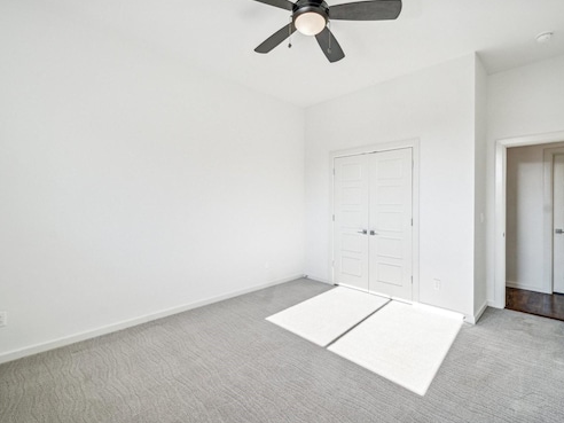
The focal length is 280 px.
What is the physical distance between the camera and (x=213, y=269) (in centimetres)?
385

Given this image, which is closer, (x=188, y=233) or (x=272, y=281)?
(x=188, y=233)

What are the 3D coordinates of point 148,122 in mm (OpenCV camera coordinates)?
(-1466, -1001, 3217)

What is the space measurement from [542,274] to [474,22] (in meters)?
3.71

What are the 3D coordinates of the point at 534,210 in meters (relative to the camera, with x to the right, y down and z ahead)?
(3.82, -0.02, 3.96)

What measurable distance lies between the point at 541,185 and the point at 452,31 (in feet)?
9.56

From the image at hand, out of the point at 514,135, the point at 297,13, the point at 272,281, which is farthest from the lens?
the point at 272,281

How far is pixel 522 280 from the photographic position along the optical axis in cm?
412

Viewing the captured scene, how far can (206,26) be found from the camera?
269 cm

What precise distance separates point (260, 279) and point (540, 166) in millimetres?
4505

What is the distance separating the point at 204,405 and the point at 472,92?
3.82m

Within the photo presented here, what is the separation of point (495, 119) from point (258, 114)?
321 cm

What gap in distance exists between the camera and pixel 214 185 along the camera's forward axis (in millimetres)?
3809

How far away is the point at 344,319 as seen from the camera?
126 inches

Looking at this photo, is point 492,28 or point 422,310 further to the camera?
point 422,310

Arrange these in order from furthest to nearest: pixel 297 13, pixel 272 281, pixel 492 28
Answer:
1. pixel 272 281
2. pixel 492 28
3. pixel 297 13

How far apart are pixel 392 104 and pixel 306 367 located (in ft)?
10.8

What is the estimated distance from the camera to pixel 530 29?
245 centimetres

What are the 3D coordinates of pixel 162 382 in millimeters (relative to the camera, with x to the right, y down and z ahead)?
(-888, 1280, 2248)

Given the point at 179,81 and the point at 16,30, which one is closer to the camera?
the point at 16,30

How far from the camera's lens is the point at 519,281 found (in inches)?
163

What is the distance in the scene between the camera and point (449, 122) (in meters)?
3.11

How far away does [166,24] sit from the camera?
2704mm
